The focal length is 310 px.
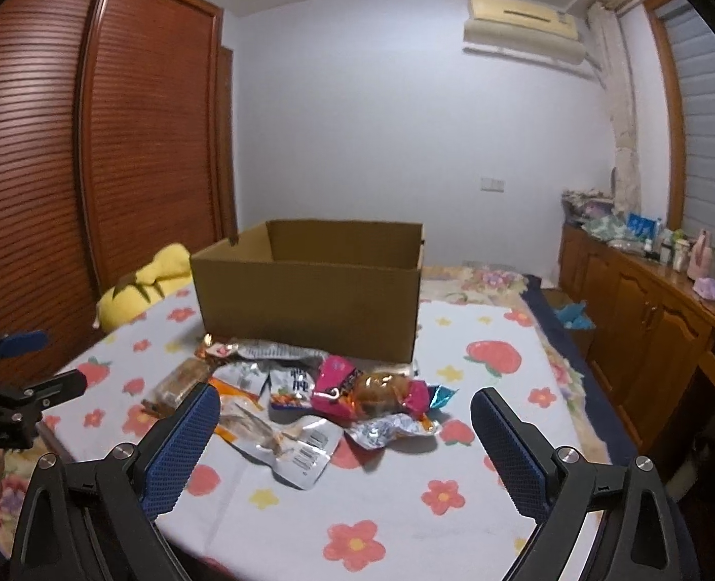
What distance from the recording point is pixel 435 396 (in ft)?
0.931

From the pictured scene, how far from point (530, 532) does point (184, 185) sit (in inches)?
56.19

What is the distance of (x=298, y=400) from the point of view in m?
0.296

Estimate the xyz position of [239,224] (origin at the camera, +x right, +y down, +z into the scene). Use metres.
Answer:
(-0.994, -0.564, 2.467)

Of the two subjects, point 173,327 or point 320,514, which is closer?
point 320,514

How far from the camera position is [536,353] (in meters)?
0.378

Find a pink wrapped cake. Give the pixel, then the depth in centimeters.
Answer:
(369,392), 29.2 centimeters

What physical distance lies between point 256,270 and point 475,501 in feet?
1.105

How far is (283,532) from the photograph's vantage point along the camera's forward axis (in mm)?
177

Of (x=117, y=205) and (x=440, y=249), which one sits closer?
(x=117, y=205)

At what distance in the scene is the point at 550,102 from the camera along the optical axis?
1.599 metres

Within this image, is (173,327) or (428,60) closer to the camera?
(173,327)

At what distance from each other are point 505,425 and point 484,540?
174 millimetres

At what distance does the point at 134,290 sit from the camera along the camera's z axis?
670 millimetres

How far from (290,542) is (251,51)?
2817mm

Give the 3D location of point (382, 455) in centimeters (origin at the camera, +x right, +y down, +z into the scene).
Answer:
(2.3, 14.7, 25.1)

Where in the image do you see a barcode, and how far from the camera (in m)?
[303, 451], 0.241 m

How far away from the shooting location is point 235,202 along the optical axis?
2.378 m

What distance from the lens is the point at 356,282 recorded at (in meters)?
0.341
